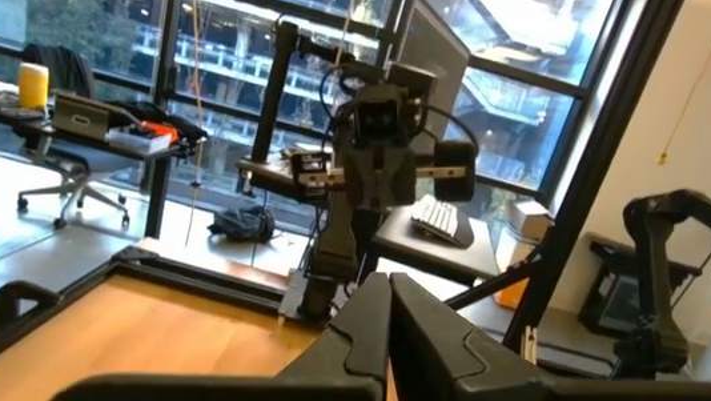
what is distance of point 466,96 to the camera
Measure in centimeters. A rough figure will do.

362 cm

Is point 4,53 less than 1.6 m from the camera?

no

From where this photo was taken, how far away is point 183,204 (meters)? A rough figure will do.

3.50 m

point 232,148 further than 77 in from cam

yes

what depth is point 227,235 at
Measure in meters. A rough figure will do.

3.21 m

